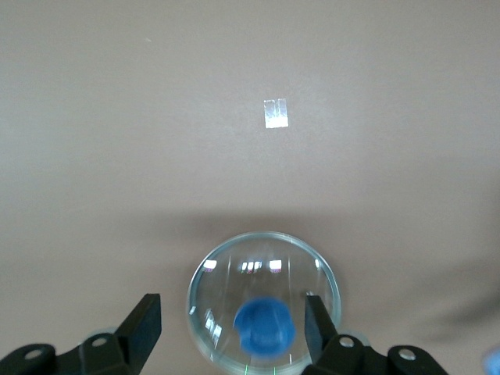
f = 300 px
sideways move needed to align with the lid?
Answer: 9 millimeters right
